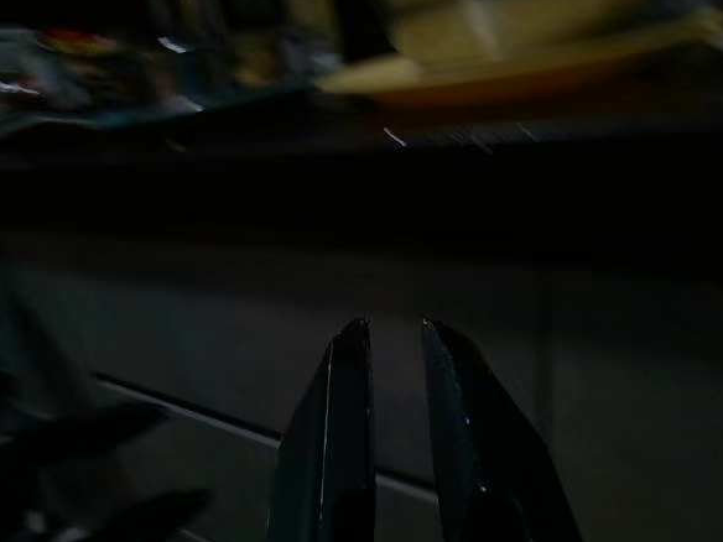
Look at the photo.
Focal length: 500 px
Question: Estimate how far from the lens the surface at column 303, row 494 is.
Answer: It's about 6.6 centimetres away.

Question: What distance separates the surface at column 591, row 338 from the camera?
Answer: Depth: 23.1 centimetres.

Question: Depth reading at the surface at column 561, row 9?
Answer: I'd say 24.5 centimetres.

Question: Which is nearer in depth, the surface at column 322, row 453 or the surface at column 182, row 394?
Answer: Pretty sure it's the surface at column 322, row 453.

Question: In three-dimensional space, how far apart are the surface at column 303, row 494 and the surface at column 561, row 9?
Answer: About 26.1 centimetres, straight-line.

